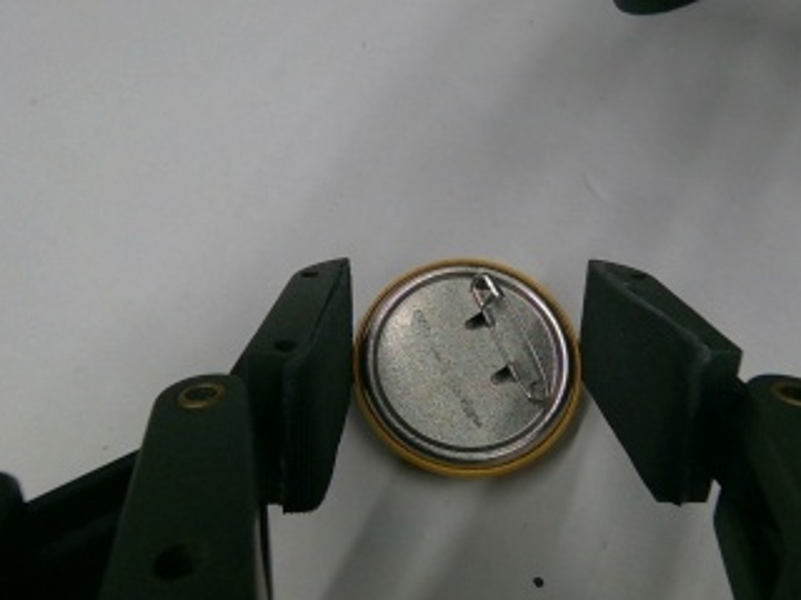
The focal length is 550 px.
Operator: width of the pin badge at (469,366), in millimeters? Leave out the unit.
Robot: 39
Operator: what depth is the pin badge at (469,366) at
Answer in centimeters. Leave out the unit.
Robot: 10.5
